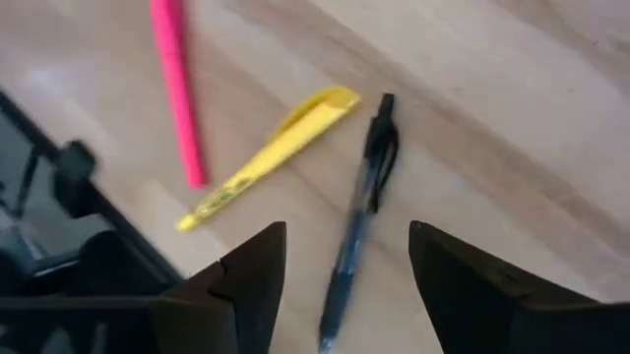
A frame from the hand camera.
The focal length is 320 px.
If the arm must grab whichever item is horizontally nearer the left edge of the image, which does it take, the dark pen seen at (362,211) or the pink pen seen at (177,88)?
The pink pen.
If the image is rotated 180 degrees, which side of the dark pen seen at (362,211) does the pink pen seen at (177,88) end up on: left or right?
Right.
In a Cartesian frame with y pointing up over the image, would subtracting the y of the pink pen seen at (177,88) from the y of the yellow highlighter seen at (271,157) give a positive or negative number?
Negative.
